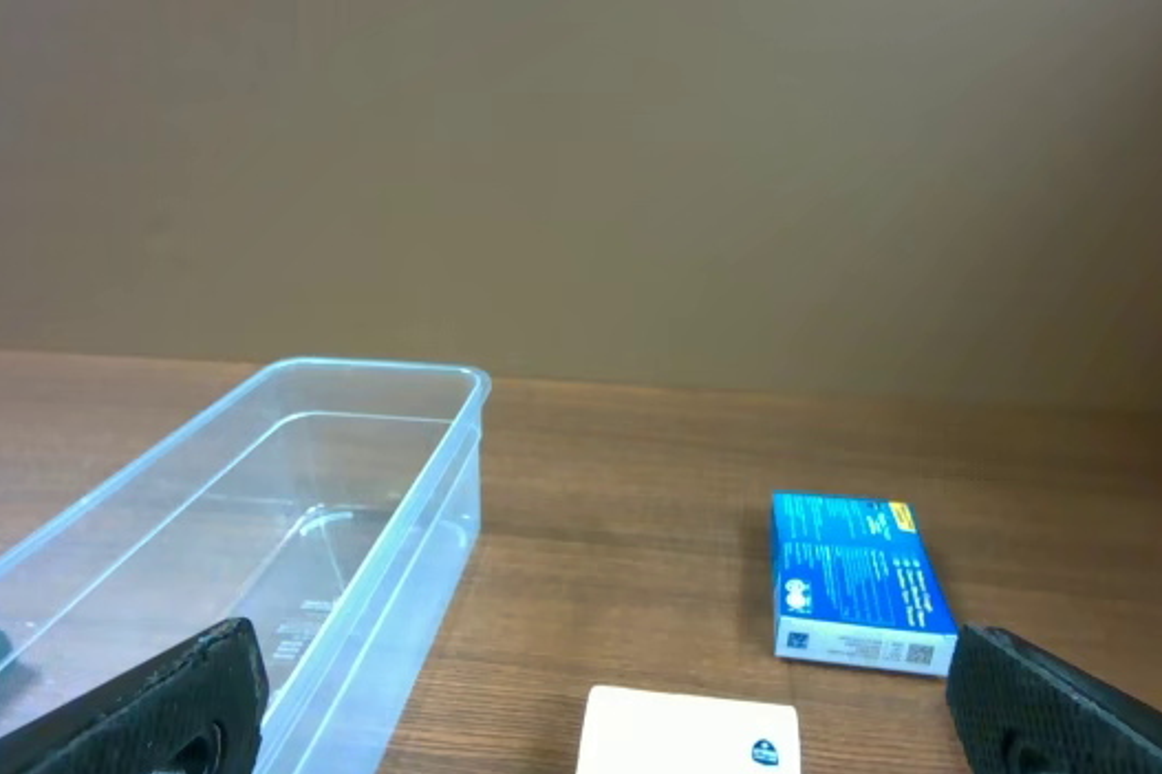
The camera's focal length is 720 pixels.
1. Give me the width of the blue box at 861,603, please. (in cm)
About 8.0 centimeters across.
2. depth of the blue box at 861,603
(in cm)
I'd say 34.5 centimeters.
